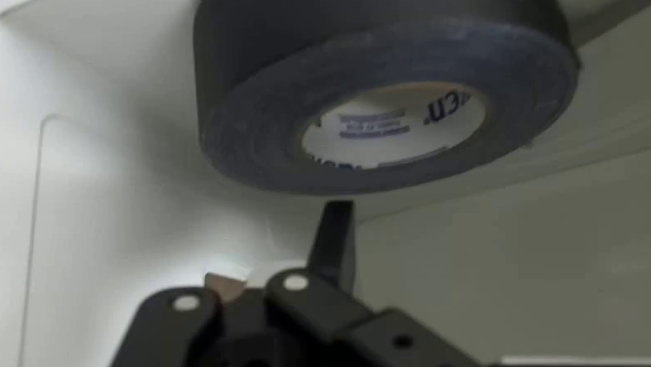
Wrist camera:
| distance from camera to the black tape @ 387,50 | 0.194 meters |
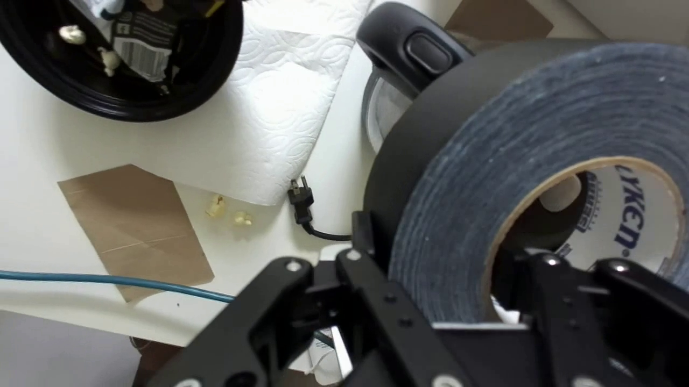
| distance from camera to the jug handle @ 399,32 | 0.227 meters |
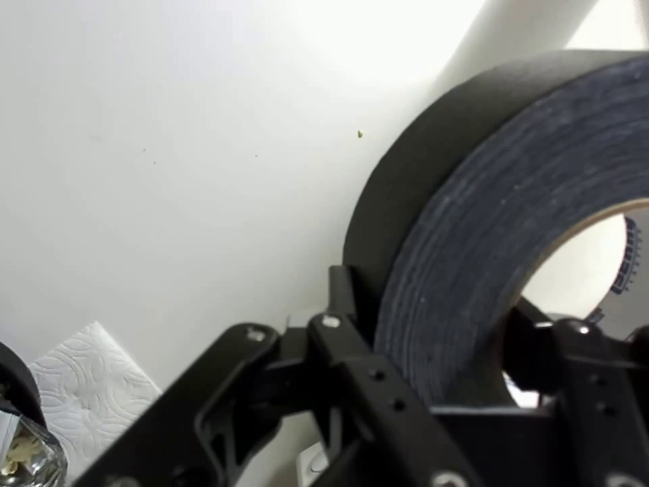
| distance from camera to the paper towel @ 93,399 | 0.416 meters |
